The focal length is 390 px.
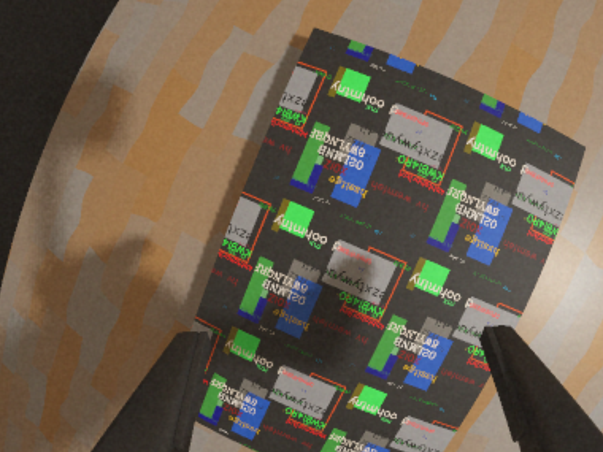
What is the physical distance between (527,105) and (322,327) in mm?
160

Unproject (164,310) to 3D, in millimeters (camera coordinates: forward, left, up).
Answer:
(221, 82, -50)

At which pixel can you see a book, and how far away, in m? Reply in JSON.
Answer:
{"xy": [375, 265], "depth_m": 0.180}

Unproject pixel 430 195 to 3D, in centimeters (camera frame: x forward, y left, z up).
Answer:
(17.4, -6.0, 1.4)

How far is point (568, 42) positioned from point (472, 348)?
0.597ft

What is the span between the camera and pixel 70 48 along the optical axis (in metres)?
0.478

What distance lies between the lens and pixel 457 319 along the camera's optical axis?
0.573 feet

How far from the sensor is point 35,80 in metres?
0.450

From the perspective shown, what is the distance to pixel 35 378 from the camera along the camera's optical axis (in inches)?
9.71

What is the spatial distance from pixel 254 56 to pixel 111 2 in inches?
18.52

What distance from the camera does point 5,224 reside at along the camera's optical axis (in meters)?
0.528

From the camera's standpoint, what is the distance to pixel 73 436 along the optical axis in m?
0.244

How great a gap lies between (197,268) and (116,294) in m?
0.062

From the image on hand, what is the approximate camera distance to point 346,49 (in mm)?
177

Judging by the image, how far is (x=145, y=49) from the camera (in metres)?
0.216
